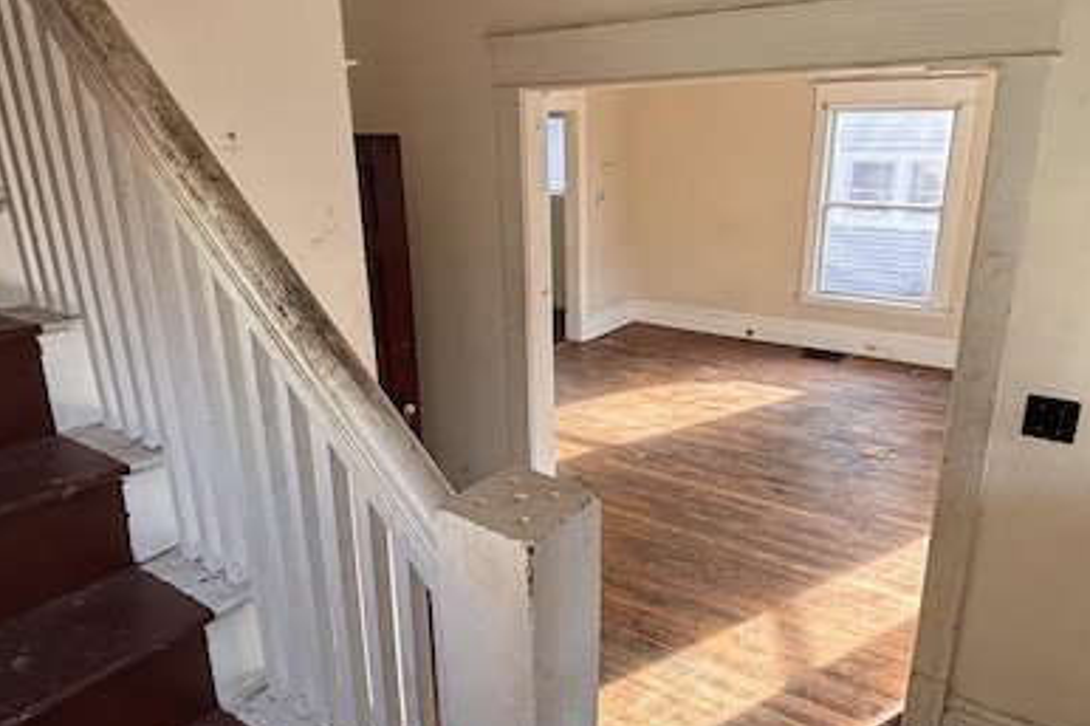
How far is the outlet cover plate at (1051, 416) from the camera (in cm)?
176.7
